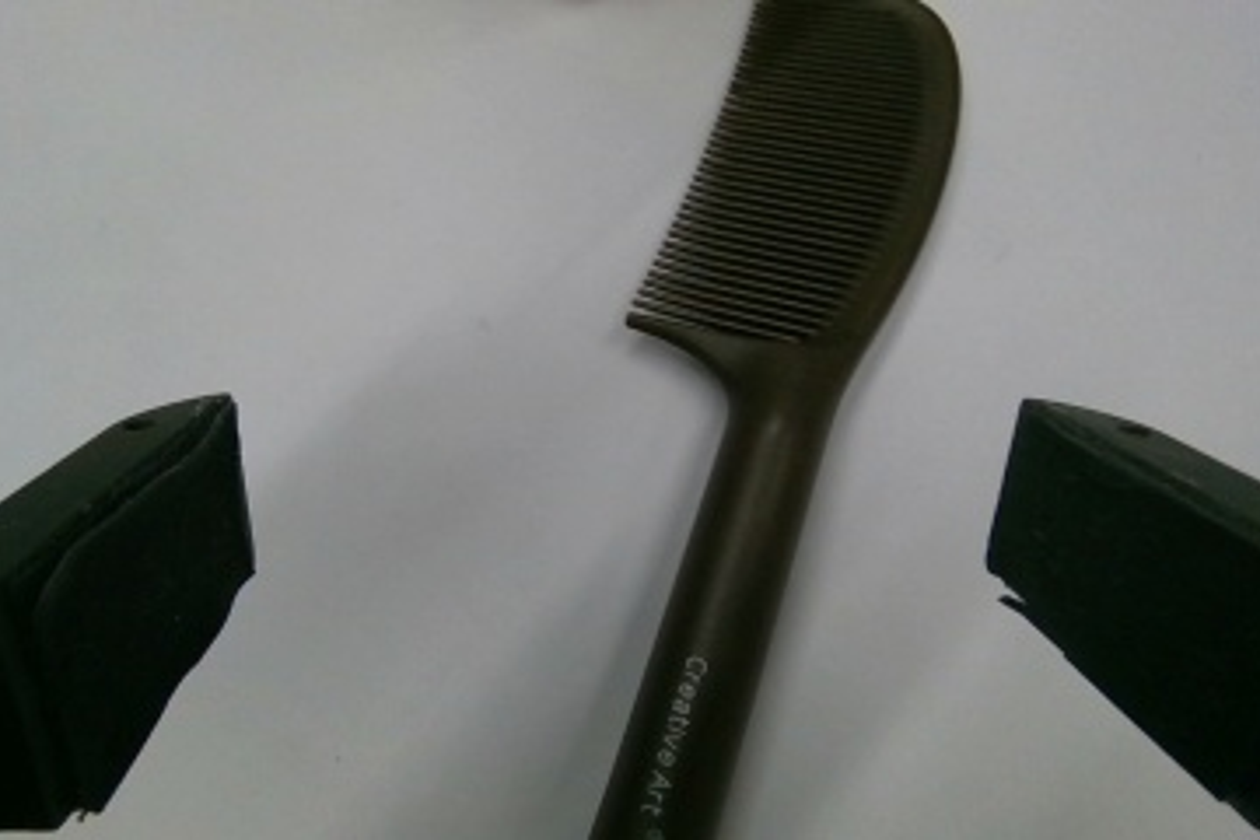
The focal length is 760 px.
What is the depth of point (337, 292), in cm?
17.5
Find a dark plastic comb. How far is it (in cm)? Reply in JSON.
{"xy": [810, 201], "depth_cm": 16.4}
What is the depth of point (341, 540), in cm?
15.5
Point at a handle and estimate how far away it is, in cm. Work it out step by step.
Pixel: (698, 691)
Opposite edges: (670, 604), (767, 635)
Size in the image = sqrt((767 - 670)^2 + (635 - 604)^2) = 102 px
Physical size: about 1.7 cm
Distance from the camera = focal length * physical size / size in the image = 760 * 1.7 / 102 = 12.7 cm
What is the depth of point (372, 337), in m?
0.170
